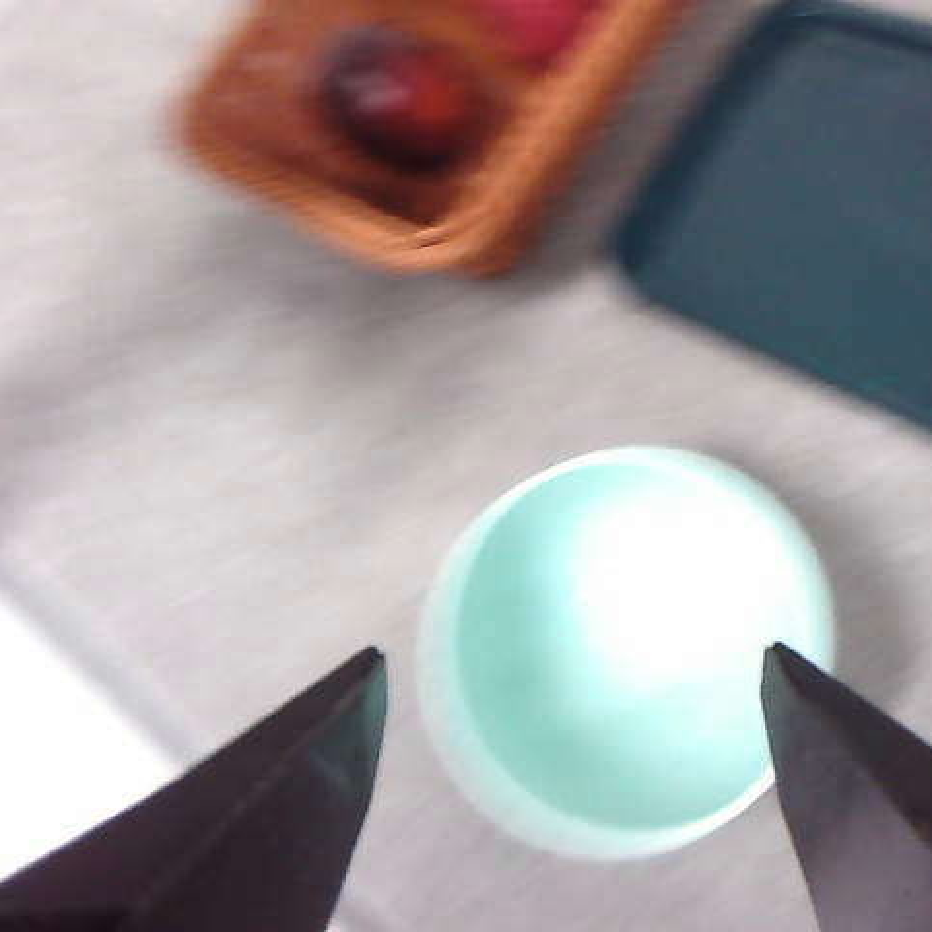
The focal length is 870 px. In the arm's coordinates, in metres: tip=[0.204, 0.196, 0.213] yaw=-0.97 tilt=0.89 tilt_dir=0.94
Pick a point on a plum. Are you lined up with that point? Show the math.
Plum: pixel (402, 99)
Spot straight below the gripper: (757, 779)
Gap right in the image: about -0.126 m
Gap up in the image: about 0.279 m
Image right, in the arm's axes = (cos(yaw), sin(yaw)) = (cos(-0.97), sin(-0.97)) = (0.565, -0.825)
Image up, in the arm's axes = (-sin(yaw), cos(yaw)) = (0.825, 0.565)
Move = gap right * image right + gap up * image up = -0.126 * (0.565, -0.825) + 0.279 * (0.825, 0.565) = (0.159, 0.262) m
Goal = tip + move = (0.204, 0.196) + (0.159, 0.262) = (0.363, 0.458) m
Length of the move = sqrt(0.159^2 + 0.262^2) = 0.306 m
Lined up (within 0.02 m)? 0.306 >= 0.02, so no
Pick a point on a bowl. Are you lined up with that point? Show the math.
Bowl: pixel (626, 653)
Spot straight below the gripper: (757, 779)
Gap right in the image: about -0.050 m
Gap up in the image: about 0.049 m
Image right, in the arm's axes = (cos(yaw), sin(yaw)) = (cos(-0.97), sin(-0.97)) = (0.565, -0.825)
Image up, in the arm's axes = (-sin(yaw), cos(yaw)) = (0.825, 0.565)
Move = gap right * image right + gap up * image up = -0.050 * (0.565, -0.825) + 0.049 * (0.825, 0.565) = (0.012, 0.069) m
Goal = tip + move = (0.204, 0.196) + (0.012, 0.069) = (0.216, 0.265) m
Length of the move = sqrt(0.012^2 + 0.069^2) = 0.070 m
Lined up (within 0.02 m)? 0.070 >= 0.02, so no
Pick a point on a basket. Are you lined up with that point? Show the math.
Basket: pixel (451, 226)
Spot straight below the gripper: (757, 779)
Gap right in the image: about -0.093 m
Gap up in the image: about 0.196 m
Image right, in the arm's axes = (cos(yaw), sin(yaw)) = (cos(-0.97), sin(-0.97)) = (0.565, -0.825)
Image up, in the arm's axes = (-sin(yaw), cos(yaw)) = (0.825, 0.565)
Move = gap right * image right + gap up * image up = -0.093 * (0.565, -0.825) + 0.196 * (0.825, 0.565) = (0.109, 0.187) m
Goal = tip + move = (0.204, 0.196) + (0.109, 0.187) = (0.313, 0.383) m
Length of the move = sqrt(0.109^2 + 0.187^2) = 0.216 m
Lined up (within 0.02 m)? 0.216 >= 0.02, so no
